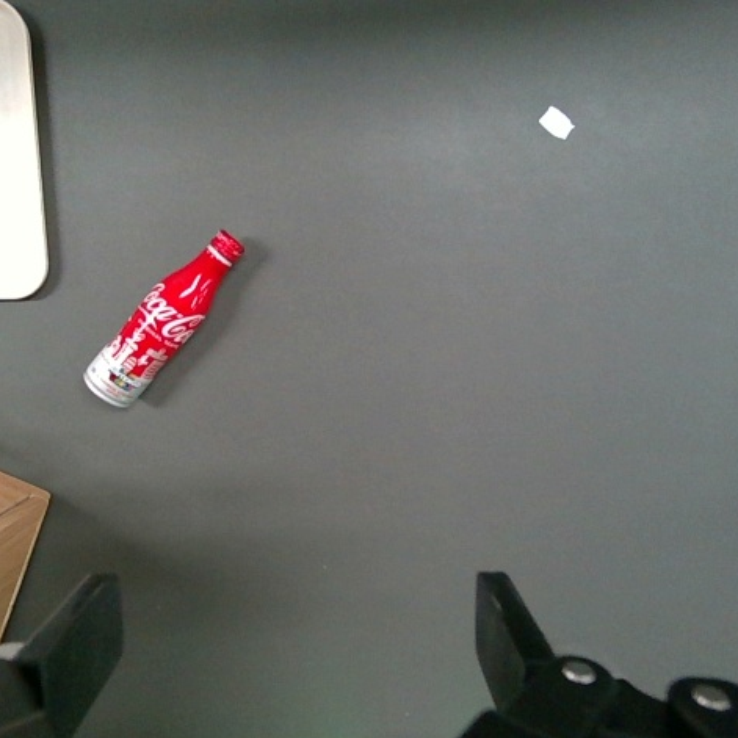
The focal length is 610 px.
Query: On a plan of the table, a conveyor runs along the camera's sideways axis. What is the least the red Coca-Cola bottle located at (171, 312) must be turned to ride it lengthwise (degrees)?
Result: 47°
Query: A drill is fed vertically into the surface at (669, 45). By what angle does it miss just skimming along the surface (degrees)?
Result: 90°
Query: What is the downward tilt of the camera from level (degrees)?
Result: 83°
